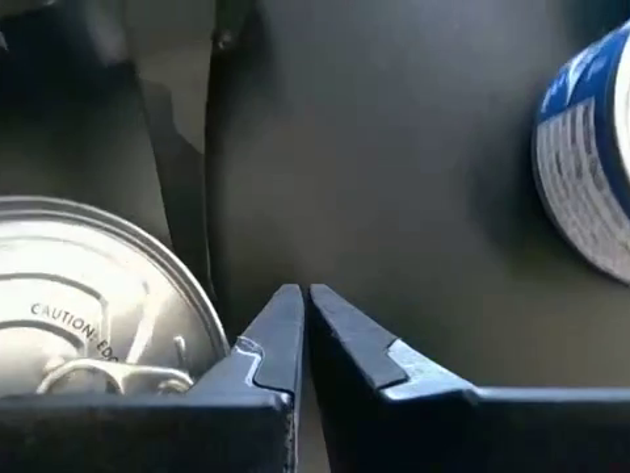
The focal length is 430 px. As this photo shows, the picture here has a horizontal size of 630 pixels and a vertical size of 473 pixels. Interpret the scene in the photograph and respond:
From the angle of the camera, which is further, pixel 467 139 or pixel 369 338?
pixel 467 139

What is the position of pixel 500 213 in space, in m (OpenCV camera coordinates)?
(0.059, -0.007, 0.143)

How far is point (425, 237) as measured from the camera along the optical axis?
0.138 m

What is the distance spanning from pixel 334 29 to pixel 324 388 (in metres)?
0.111

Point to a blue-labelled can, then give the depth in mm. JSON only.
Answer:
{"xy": [626, 145], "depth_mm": 116}

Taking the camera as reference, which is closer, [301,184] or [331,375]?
[331,375]

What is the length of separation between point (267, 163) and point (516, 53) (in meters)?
0.091

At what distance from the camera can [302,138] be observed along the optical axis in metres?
0.134

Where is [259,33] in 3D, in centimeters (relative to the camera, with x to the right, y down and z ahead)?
(-1.8, -6.5, 13.6)

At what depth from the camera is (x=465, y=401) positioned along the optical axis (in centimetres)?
4.2

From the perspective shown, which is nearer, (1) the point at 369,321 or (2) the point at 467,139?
(1) the point at 369,321

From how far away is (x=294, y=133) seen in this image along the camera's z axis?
134 mm

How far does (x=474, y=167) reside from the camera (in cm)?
14.2

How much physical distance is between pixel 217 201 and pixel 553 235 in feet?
0.355

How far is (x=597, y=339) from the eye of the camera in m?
0.145

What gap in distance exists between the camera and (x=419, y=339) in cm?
13.5

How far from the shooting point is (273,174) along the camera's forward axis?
0.433 ft

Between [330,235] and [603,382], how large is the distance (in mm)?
99
